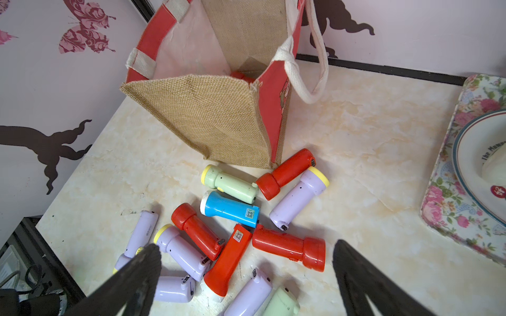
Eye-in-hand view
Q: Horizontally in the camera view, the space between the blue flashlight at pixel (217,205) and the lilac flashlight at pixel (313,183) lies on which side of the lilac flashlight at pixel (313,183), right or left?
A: Left.
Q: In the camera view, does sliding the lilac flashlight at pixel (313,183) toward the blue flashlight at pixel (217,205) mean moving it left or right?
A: Left.
